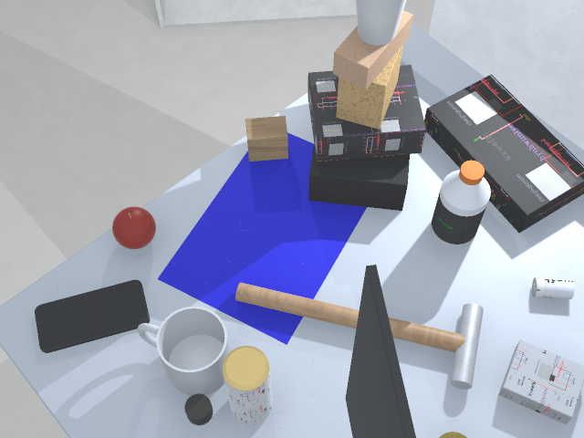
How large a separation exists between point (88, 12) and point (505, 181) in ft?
5.861

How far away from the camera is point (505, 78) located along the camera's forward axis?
136.7cm

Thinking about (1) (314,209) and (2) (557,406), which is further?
(1) (314,209)

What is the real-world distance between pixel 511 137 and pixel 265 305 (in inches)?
17.33

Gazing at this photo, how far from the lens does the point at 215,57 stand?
240.2 cm

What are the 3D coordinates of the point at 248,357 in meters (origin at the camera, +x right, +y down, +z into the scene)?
(-0.049, 0.156, 0.892)

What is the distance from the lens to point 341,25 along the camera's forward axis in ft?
8.104

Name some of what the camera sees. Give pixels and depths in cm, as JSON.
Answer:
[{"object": "box", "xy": [360, 138], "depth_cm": 107.6}, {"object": "hammer", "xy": [400, 328], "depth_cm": 102.6}]

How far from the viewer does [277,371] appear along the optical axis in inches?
40.27

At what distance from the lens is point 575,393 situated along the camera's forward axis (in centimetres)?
97.5

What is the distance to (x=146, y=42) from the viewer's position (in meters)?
2.437

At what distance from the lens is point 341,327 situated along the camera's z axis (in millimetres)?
1055

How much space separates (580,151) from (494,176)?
179 mm

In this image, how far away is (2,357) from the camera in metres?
1.903

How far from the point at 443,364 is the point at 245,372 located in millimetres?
287

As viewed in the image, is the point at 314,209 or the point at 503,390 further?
the point at 314,209

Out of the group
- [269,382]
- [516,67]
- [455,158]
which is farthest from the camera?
[516,67]

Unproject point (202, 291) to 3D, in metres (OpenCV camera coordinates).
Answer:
(-0.123, 0.100, 1.083)
